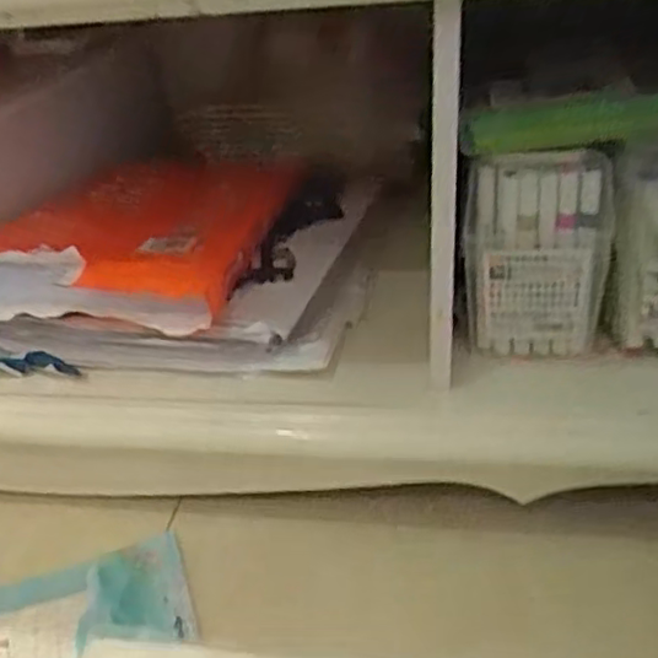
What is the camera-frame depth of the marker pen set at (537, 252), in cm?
59.3
